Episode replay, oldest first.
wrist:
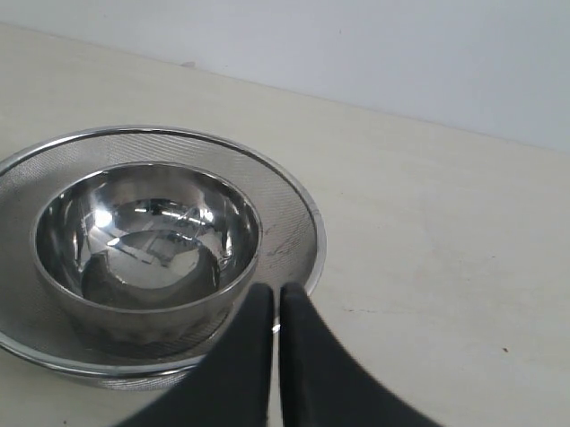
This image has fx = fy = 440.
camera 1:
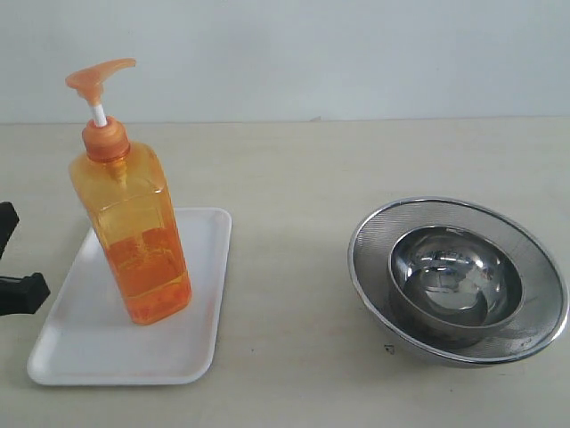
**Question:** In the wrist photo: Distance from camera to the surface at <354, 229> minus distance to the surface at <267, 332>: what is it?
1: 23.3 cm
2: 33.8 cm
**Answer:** 2

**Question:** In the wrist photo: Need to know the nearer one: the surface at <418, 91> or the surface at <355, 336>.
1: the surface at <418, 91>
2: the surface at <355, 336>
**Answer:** 2

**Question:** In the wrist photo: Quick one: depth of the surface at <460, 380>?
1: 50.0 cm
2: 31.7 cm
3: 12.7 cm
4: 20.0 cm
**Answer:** 2

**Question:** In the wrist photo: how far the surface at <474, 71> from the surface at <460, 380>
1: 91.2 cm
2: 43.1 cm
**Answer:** 2

